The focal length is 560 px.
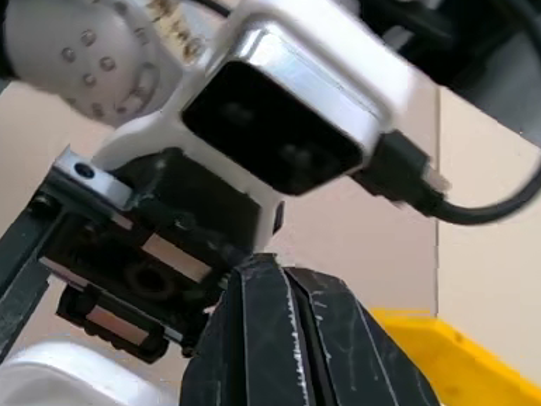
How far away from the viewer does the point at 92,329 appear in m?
0.16

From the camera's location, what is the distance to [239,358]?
0.07 m

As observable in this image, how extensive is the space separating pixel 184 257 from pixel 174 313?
21 millimetres

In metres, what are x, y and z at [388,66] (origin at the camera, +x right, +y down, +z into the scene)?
(0.029, -0.033, 0.140)

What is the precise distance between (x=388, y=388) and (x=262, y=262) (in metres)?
0.03

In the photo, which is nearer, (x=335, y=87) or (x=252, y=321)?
(x=252, y=321)

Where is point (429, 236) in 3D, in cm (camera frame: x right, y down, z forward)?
(15.7, 3.4, 55.7)

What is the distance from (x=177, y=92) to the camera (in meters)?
0.17

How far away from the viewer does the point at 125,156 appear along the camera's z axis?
0.17m

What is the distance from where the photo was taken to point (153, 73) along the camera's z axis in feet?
0.79

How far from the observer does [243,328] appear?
6.9cm

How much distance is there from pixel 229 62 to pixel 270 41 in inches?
0.41

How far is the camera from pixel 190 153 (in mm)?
160

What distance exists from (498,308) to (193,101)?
1.609 ft

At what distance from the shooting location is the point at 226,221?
6.10 inches

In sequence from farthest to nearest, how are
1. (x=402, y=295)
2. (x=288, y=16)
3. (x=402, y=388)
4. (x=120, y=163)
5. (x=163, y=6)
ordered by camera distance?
(x=402, y=295), (x=163, y=6), (x=120, y=163), (x=288, y=16), (x=402, y=388)

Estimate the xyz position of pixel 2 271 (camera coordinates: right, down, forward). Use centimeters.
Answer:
(-6.8, 1.7, 13.5)

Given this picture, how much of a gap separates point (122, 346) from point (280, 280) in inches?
4.02

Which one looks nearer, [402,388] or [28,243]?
[402,388]

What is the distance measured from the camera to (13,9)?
236 mm

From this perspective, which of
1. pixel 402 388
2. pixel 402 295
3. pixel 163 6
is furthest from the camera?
pixel 402 295

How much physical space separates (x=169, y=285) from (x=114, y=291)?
0.02 metres

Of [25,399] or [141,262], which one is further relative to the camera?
[141,262]
